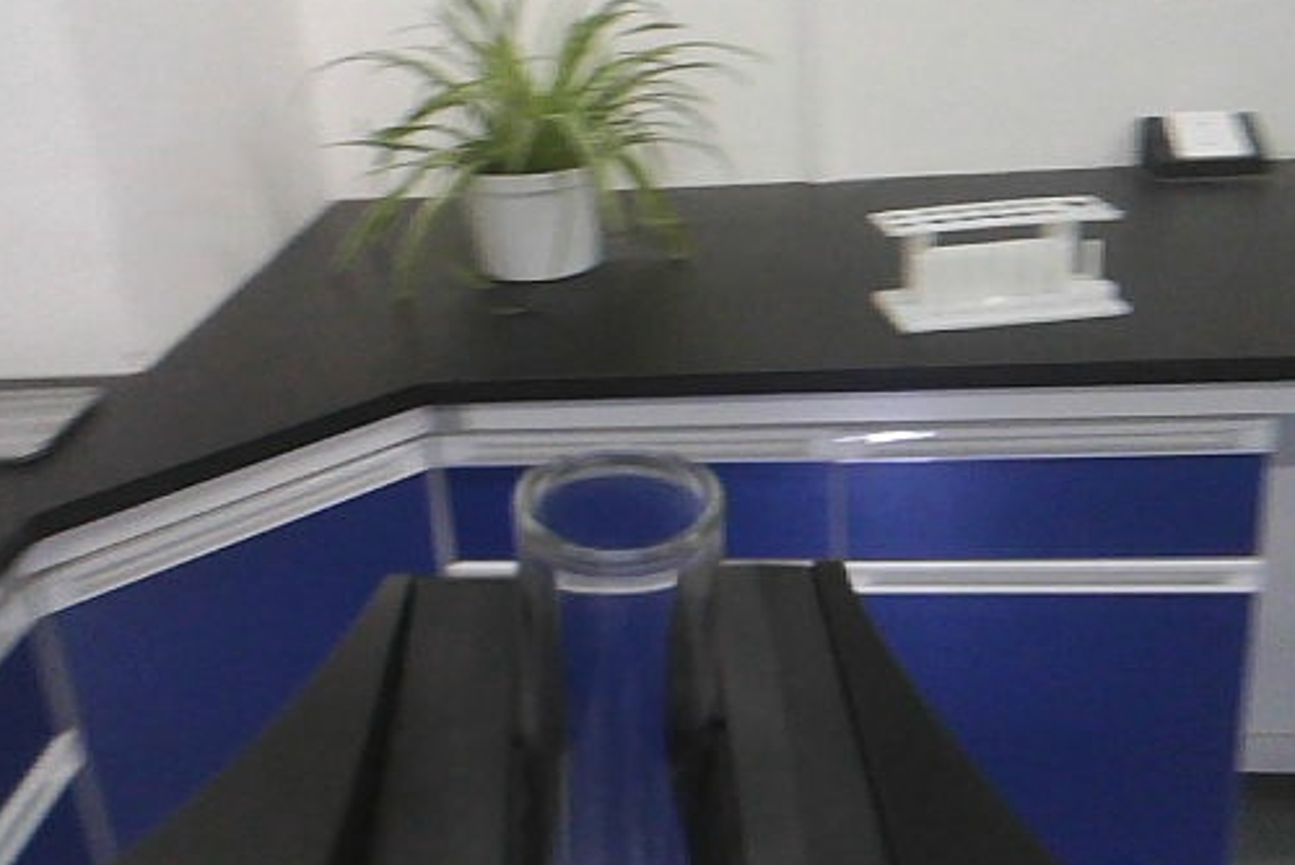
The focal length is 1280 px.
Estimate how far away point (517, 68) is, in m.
1.410
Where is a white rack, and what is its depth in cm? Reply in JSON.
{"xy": [1041, 279], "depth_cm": 124.0}
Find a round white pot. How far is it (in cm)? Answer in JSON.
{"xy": [535, 222], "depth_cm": 139.3}
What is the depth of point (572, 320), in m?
1.298
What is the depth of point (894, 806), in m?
0.079
